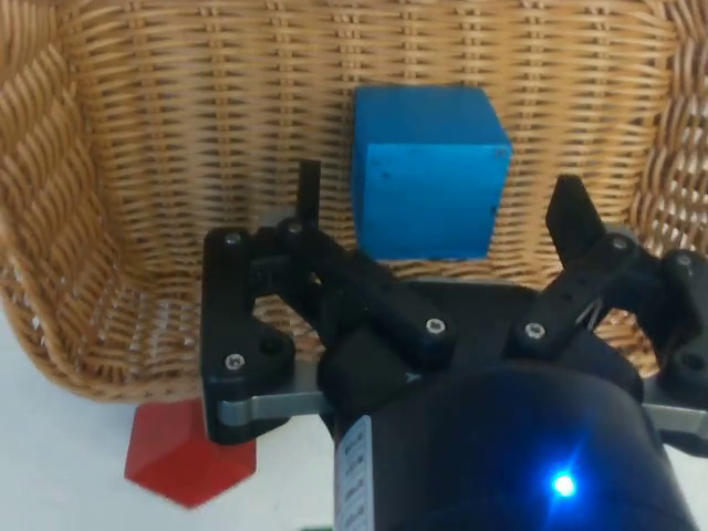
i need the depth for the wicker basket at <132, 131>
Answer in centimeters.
27.2cm
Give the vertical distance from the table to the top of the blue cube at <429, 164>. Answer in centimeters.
6.2cm
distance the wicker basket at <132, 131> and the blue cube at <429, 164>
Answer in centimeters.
12.3cm
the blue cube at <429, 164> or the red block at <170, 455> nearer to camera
The blue cube
